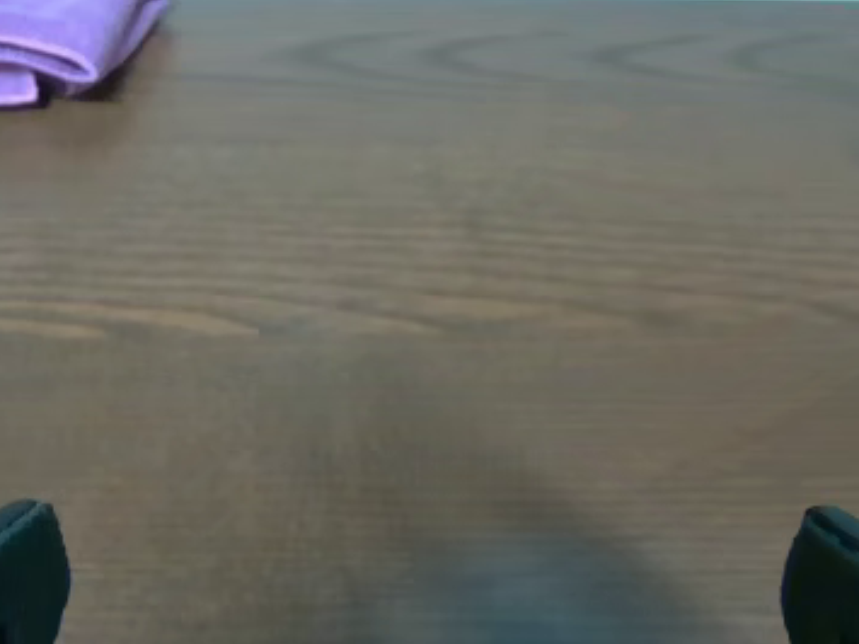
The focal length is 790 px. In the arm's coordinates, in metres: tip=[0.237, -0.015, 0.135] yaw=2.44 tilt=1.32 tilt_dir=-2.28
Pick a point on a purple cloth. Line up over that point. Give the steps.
Purple cloth: pixel (35, 25)
Spot straight below the gripper: below the picture
Gap right in the picture ≈ -0.213 m
Gap up in the picture ≈ 0.368 m
Picture right, in the arm's axes = (cos(yaw), sin(yaw)) = (cos(2.44), sin(2.44)) = (-0.764, 0.645)
Picture up, in the arm's axes = (-sin(yaw), cos(yaw)) = (-0.645, -0.764)
Move = gap right * picture right + gap up * picture up = -0.213 * (-0.764, 0.645) + 0.368 * (-0.645, -0.764) = (-0.075, -0.419) m
Target = tip + move = (0.237, -0.015) + (-0.075, -0.419) = (0.162, -0.434) m
Distance to move = sqrt((-0.075)^2 + (-0.419)^2) = 0.426 m
Lined up before moving (within 0.02 m)? 0.426 >= 0.02, so no
